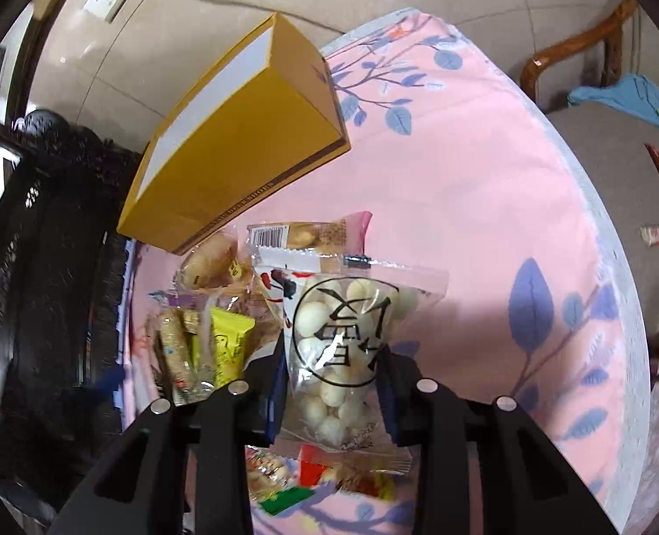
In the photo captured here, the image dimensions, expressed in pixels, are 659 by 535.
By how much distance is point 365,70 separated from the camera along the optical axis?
0.918 feet

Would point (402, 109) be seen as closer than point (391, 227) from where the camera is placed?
No

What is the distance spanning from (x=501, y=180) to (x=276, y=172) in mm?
212

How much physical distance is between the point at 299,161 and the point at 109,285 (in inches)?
19.05

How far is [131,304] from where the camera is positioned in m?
0.47

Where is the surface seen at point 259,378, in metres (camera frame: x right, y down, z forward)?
(-0.024, 0.038, 0.084)

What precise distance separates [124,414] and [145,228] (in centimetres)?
45.2

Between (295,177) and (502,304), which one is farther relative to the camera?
(295,177)

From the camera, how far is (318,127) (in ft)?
0.72

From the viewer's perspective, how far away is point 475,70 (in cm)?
18.7

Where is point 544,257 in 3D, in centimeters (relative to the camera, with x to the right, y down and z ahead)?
(13.6, -0.6, 13.2)

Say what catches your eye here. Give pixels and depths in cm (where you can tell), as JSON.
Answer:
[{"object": "blue cloth", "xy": [622, 95]}, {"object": "wooden chair", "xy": [556, 55]}, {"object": "yellow box", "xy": [240, 156], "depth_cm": 23.4}]

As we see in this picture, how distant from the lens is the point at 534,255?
5.36 inches

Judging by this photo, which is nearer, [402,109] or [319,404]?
[319,404]

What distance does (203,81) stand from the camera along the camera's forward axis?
323 millimetres

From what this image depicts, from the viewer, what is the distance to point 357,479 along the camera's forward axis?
0.451 feet

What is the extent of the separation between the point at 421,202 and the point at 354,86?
0.650ft

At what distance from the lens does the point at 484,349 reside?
0.14 m
